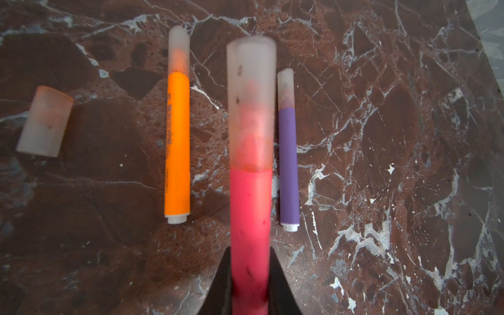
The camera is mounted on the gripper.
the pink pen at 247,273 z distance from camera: 6.2 centimeters
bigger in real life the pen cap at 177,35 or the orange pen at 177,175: The orange pen
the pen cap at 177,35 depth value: 13.4 centimeters
